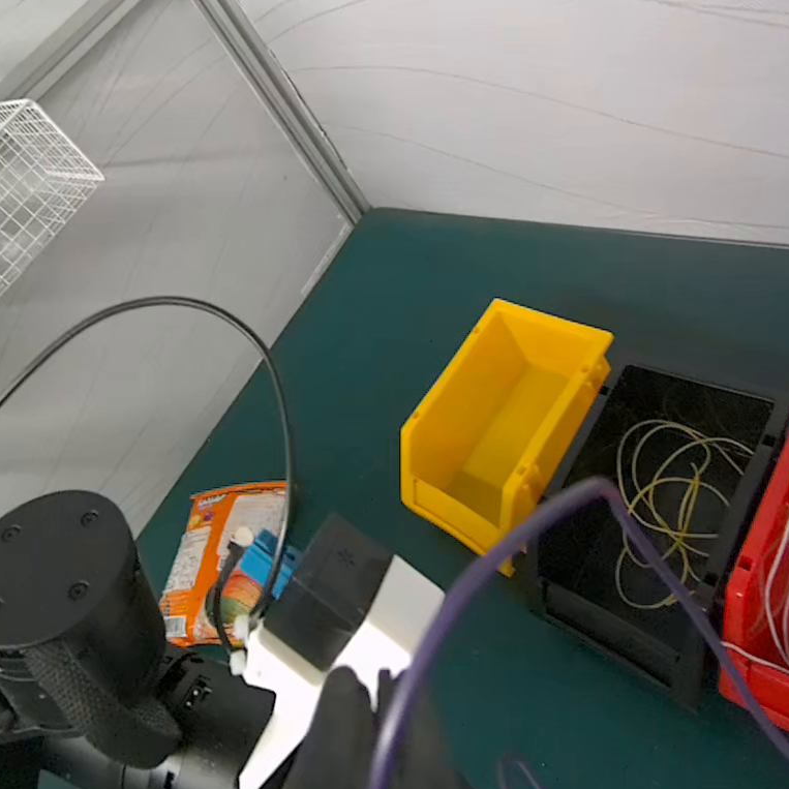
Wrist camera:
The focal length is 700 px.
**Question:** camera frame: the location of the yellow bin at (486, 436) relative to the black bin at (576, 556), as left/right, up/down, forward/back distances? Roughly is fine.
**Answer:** left by 46mm / up by 64mm / forward by 109mm

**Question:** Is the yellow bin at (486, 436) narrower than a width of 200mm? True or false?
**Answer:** true

